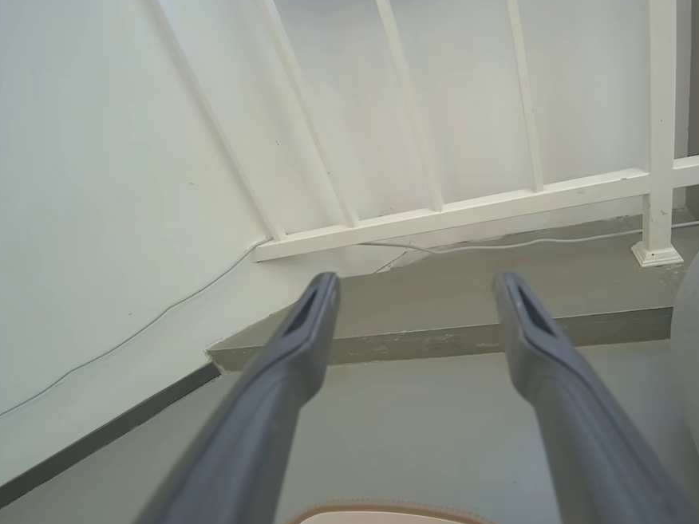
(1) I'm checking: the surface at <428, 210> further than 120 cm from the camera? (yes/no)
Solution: No.
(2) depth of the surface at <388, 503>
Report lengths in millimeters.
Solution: 429 mm.
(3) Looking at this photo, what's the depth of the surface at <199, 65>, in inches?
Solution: 31.2 in.
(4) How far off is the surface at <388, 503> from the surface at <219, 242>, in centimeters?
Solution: 67.6 cm.
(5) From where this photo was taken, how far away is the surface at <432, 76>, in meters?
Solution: 0.865 m.
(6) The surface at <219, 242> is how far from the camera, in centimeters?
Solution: 92.8 cm.
